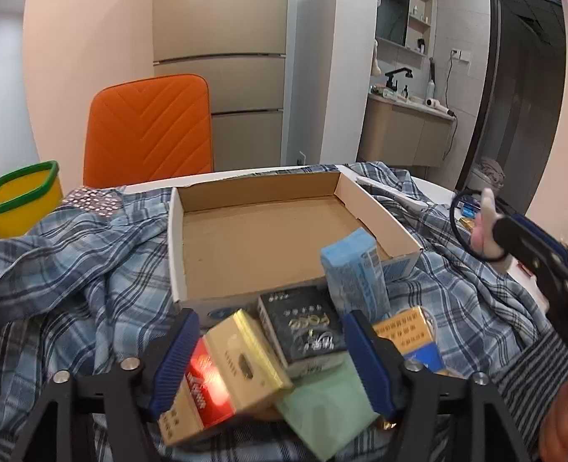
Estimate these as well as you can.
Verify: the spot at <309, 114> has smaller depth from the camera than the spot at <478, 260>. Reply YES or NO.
NO
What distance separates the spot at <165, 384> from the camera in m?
0.065 m
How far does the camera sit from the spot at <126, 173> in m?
0.551 m
